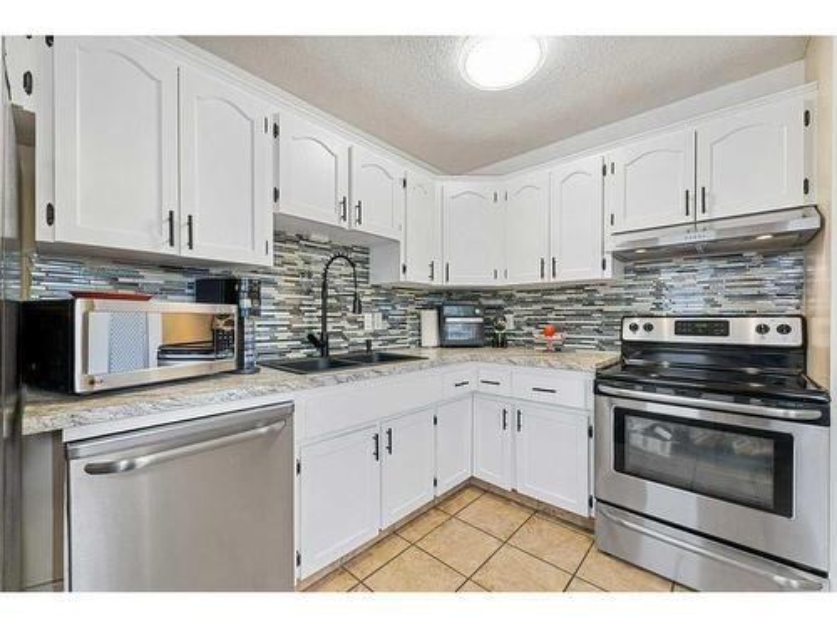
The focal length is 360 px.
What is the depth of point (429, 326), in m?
2.705
